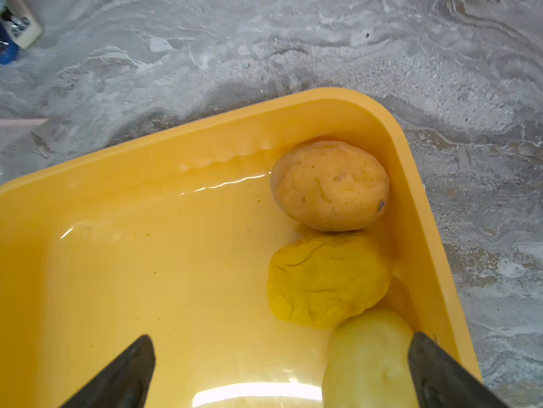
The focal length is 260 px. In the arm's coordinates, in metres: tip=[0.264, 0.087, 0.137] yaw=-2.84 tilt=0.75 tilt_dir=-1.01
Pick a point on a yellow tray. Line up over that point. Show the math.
Yellow tray: pixel (87, 196)
Where the gripper would land: (312, 317)
Offset right in the image ≈ -0.218 m
Offset up in the image ≈ 0.090 m
Image right, in the arm's axes = (cos(yaw), sin(yaw)) = (cos(-2.84), sin(-2.84)) = (-0.955, -0.297)
Image up, in the arm's axes = (-sin(yaw), cos(yaw)) = (0.297, -0.955)
Move = offset right × image right + offset up × image up = -0.218 × (-0.955, -0.297) + 0.090 × (0.297, -0.955) = (0.235, -0.021) m
Target = tip + move = (0.264, 0.087) + (0.235, -0.021) = (0.499, 0.066) m
Length of the move = √(0.235² + (-0.021)²) = 0.236 m
Already lined up (within 0.02 m)? 0.236 ≥ 0.02, so no
